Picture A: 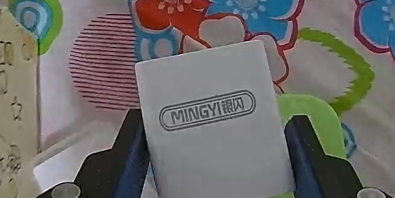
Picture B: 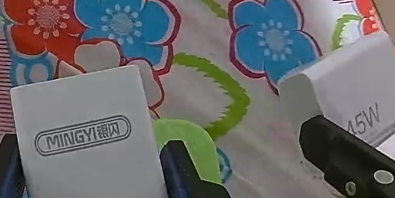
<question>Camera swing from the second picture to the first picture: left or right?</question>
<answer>left</answer>
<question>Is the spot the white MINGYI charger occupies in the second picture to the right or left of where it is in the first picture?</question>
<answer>left</answer>
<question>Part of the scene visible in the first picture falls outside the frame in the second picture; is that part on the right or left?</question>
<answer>left</answer>
